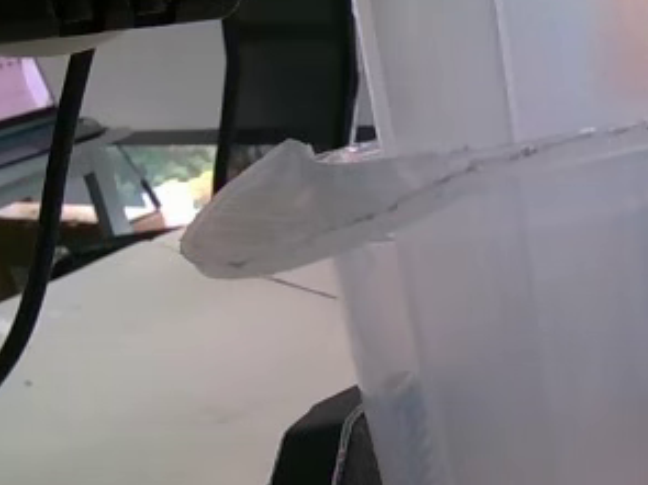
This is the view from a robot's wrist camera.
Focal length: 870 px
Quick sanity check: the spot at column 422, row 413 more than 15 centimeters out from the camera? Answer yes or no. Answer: No.
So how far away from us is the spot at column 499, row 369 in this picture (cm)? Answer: ~7.3 centimeters.
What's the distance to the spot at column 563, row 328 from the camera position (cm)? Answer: ~7.1 centimeters.
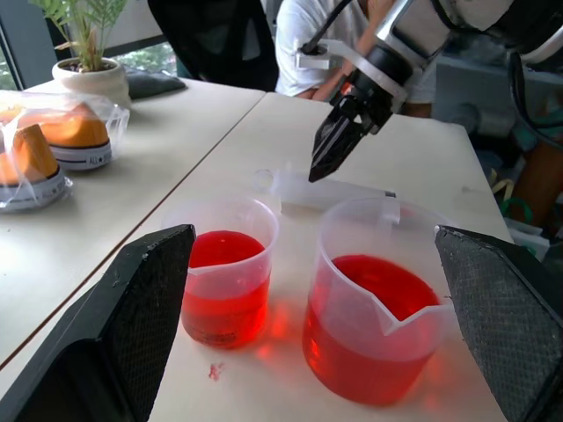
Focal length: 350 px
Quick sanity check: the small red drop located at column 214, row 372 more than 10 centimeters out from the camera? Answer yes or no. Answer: Yes.
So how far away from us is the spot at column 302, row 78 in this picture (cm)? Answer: ~86.7 centimeters.
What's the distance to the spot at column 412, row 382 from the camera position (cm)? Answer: ~22.3 centimeters.
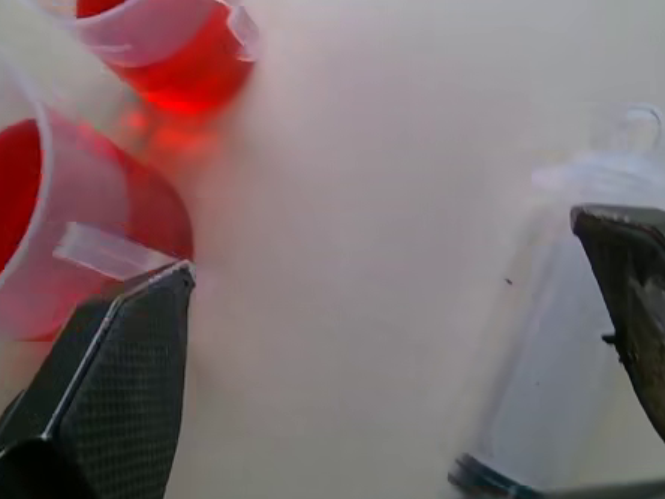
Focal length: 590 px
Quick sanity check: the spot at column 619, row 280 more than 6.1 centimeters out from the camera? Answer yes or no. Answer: Yes.
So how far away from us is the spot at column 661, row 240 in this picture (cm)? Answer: ~7.4 centimeters.
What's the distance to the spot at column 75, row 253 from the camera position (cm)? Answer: ~18.8 centimeters.
